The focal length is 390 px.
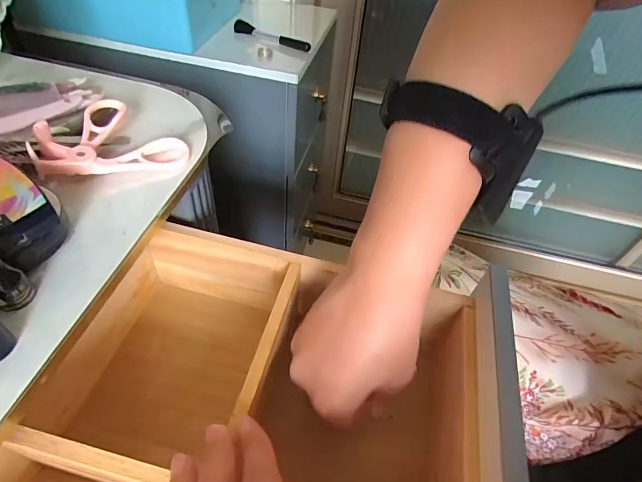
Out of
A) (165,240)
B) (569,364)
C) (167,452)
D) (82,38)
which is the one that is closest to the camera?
(167,452)

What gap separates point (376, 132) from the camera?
0.979m

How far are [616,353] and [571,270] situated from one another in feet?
2.544

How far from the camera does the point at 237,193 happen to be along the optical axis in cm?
73.2

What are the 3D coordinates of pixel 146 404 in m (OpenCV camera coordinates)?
(-0.129, 0.121, 0.292)

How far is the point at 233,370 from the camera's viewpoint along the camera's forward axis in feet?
1.031

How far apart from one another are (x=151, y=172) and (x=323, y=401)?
192mm

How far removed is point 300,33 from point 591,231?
0.813 m

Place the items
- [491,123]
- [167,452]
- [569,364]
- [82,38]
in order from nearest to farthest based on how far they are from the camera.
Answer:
[491,123], [167,452], [569,364], [82,38]

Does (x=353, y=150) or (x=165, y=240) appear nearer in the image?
(x=165, y=240)

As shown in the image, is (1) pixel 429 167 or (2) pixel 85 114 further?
(2) pixel 85 114

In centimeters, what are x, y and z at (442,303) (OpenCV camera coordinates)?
(8.8, 4.5, 28.3)

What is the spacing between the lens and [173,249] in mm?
318

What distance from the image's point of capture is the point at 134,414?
0.945ft

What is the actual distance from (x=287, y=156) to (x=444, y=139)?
47.8 centimetres

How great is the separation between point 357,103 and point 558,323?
704mm

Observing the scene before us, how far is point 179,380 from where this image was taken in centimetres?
30.4

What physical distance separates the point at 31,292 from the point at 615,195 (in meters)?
1.015

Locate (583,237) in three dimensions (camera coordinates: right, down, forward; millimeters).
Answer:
(648, -8, 968)

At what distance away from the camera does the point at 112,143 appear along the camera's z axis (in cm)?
29.8

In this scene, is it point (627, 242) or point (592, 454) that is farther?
point (627, 242)

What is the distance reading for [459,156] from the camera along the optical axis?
0.197 metres

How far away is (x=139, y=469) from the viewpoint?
0.640 feet
